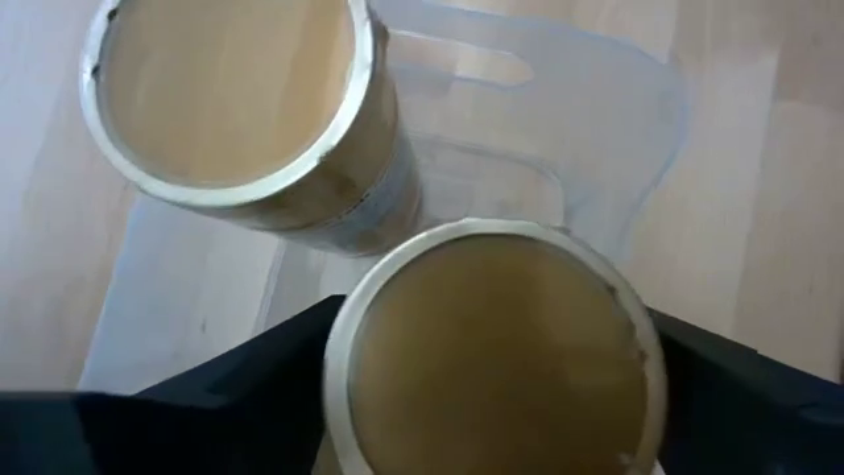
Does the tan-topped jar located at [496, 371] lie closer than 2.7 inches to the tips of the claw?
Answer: Yes
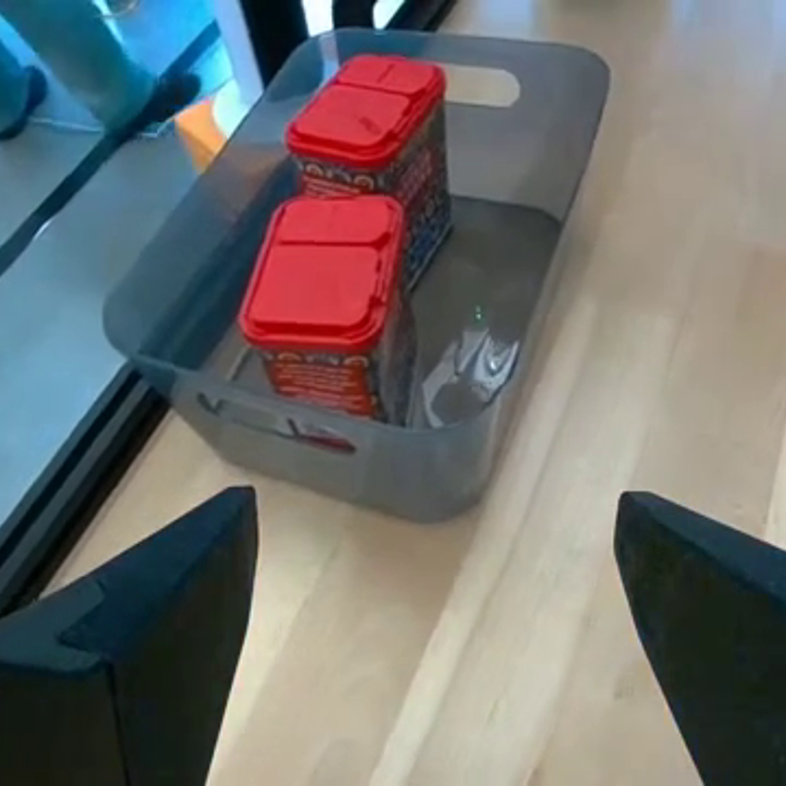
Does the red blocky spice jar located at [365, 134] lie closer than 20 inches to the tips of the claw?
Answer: Yes
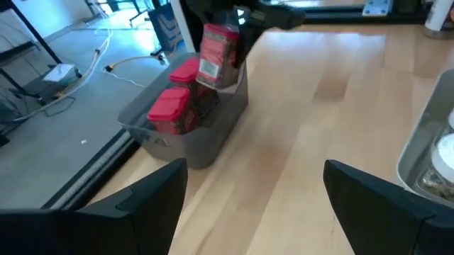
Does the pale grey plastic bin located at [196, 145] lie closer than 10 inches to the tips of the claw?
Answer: Yes
